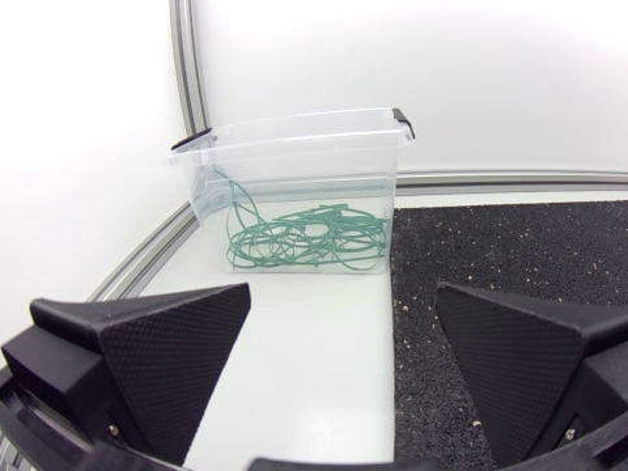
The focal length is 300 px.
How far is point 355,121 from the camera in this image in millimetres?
415

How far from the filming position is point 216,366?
0.277 ft

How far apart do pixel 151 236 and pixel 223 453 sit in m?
0.373

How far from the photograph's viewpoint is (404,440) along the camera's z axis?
0.167 meters

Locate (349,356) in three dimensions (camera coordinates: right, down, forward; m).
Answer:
(0.031, 0.112, 0.258)

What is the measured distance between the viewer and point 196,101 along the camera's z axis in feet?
1.717

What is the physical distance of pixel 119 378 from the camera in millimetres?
47

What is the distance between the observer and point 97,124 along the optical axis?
0.325m

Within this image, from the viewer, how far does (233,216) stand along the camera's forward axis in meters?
0.344

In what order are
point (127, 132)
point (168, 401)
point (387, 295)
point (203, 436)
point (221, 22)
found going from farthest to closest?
point (221, 22) > point (127, 132) > point (387, 295) > point (203, 436) > point (168, 401)

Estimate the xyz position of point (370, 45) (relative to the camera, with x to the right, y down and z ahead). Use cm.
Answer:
(9.8, -34.6, 45.3)

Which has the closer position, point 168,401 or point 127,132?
point 168,401

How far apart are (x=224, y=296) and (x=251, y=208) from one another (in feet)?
0.828

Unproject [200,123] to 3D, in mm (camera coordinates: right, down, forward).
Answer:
(-238, -225, 550)

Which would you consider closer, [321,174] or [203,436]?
[203,436]

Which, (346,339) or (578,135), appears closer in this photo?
(346,339)

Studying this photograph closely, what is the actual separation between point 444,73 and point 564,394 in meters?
0.565

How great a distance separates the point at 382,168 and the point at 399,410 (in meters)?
0.215

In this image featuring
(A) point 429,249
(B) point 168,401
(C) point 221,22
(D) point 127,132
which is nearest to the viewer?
(B) point 168,401

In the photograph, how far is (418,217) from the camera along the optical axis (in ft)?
1.429

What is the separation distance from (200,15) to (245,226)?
0.486m

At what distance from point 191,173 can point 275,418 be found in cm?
26.5

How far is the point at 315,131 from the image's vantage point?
43.4 cm
